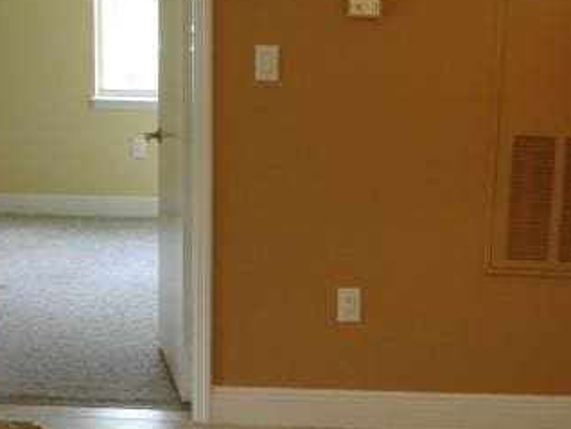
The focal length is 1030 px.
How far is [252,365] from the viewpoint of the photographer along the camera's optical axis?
3607 mm

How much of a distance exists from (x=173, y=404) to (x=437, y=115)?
143cm

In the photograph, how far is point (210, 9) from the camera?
11.0ft

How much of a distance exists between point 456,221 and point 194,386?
108 centimetres

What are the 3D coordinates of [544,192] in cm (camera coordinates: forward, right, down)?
(342, 87, -7)

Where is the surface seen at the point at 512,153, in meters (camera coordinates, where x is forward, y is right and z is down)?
(3.40, 0.75, -0.20)

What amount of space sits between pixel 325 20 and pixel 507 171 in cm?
78

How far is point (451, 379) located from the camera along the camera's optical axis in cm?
358

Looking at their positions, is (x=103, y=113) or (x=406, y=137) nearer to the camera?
(x=406, y=137)

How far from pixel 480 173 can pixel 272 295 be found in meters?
0.82

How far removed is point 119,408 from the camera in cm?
377

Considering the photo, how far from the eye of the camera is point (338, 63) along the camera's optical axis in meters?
3.37

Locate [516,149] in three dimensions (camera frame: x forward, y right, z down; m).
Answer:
(3.39, 0.77, -0.21)

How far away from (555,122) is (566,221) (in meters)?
0.34

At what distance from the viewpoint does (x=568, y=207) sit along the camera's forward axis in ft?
11.3

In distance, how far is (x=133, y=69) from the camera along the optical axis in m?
6.80

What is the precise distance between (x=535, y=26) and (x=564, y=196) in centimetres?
58

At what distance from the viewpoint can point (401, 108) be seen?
3393 millimetres

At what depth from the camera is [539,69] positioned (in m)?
3.34
